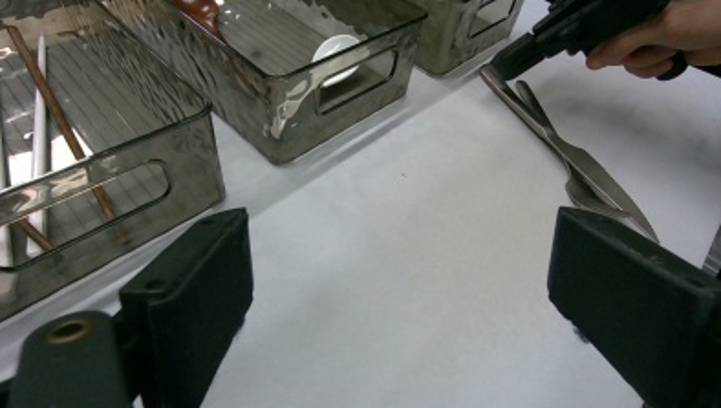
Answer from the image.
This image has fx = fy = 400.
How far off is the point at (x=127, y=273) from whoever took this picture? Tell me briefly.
It's roughly 22.9 cm from the lens.
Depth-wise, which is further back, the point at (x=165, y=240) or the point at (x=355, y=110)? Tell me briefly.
the point at (x=355, y=110)
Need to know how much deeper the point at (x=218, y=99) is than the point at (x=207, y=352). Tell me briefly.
The point at (x=218, y=99) is farther by 22.5 cm.
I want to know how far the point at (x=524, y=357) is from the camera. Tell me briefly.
It's about 22.4 cm away.
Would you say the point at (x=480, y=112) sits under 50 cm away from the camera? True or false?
True
